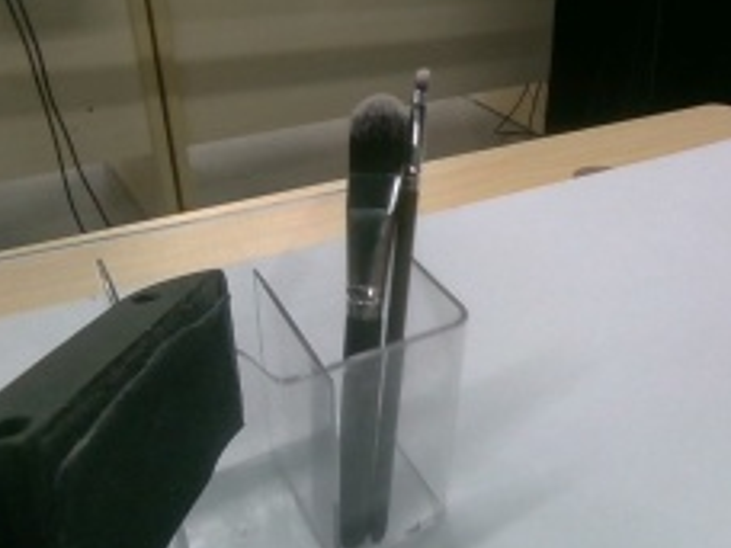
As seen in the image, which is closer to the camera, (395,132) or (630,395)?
(395,132)

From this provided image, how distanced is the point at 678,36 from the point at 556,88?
10.64 inches

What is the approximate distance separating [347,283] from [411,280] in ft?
0.07

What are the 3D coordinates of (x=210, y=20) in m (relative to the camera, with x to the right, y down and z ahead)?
(-0.295, -0.492, 1.397)

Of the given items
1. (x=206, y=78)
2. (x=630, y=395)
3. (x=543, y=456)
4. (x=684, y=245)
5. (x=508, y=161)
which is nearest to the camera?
(x=543, y=456)

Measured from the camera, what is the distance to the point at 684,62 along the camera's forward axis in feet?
4.34

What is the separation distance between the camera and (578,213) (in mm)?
417

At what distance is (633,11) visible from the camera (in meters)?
1.34

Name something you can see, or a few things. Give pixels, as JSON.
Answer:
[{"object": "brushes", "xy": [373, 331]}]

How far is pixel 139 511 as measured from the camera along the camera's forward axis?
7.6cm

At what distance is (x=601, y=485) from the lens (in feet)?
0.81

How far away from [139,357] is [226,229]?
14.0 centimetres

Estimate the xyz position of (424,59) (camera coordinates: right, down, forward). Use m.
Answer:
(0.146, -0.524, 1.676)

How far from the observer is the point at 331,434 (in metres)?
0.19

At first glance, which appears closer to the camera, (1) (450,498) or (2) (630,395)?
(1) (450,498)

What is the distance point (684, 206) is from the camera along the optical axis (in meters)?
0.42

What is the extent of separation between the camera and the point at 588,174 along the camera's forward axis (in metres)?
0.51

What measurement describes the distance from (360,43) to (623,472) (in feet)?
4.77
